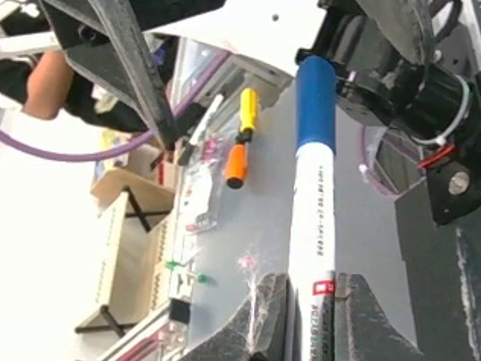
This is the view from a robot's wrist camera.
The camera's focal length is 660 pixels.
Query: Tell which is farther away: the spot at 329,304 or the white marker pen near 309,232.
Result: white marker pen near 309,232
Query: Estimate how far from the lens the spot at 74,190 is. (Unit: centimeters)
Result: 266.6
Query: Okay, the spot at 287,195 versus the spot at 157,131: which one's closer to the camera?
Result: spot at 157,131
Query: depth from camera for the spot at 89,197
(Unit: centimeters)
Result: 269.5
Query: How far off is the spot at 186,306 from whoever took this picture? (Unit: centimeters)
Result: 87.7
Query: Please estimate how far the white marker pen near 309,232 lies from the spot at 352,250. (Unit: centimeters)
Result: 47.3
